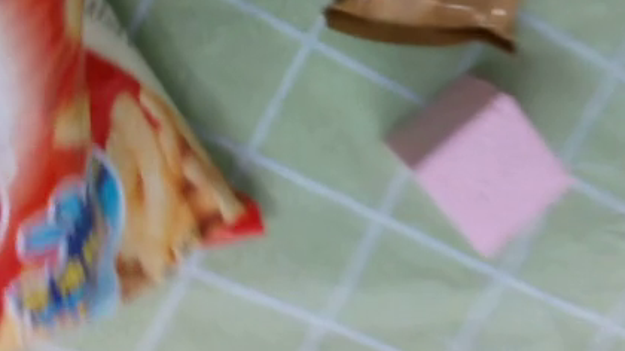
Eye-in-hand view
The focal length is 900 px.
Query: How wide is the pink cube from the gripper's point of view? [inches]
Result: 1.9
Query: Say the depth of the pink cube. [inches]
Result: 10.4
